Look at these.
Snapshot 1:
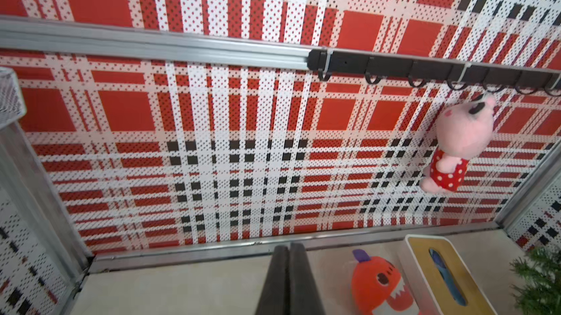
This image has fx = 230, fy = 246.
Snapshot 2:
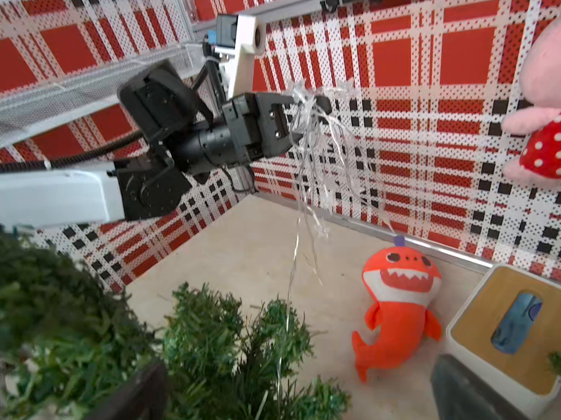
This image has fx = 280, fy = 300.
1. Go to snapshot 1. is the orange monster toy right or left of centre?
right
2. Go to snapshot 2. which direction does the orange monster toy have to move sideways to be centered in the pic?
left
